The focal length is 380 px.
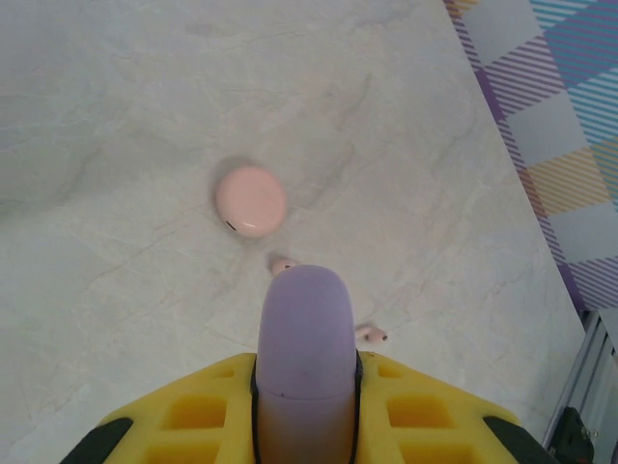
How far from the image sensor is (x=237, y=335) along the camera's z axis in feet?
0.81

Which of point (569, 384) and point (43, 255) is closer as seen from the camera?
point (43, 255)

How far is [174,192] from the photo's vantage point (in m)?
0.24

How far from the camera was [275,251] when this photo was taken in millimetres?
278

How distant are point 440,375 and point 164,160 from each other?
1.000 feet

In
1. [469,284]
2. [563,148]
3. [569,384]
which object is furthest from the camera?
[563,148]

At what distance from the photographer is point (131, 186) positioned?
228 mm

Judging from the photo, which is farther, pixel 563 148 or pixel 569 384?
pixel 563 148

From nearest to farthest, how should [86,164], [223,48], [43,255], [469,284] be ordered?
[43,255], [86,164], [223,48], [469,284]

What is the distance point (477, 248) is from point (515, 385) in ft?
0.52

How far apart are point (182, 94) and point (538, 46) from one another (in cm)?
53.8

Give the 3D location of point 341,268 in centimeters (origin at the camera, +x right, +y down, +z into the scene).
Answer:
(3.1, 2.9, 31.3)

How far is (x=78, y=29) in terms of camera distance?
0.23 metres

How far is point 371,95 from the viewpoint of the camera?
38.8 cm

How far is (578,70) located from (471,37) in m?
0.16

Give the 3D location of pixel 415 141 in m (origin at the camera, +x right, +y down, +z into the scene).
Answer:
(0.124, -0.101, 0.417)

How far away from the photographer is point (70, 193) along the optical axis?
208 millimetres

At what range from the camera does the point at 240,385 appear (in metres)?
0.07

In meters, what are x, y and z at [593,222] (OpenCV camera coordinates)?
(0.447, -0.016, 0.579)

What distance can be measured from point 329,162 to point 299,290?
0.870 feet

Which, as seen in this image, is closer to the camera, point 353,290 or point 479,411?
point 479,411

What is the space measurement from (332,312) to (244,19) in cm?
30.8

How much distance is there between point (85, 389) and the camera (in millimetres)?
192
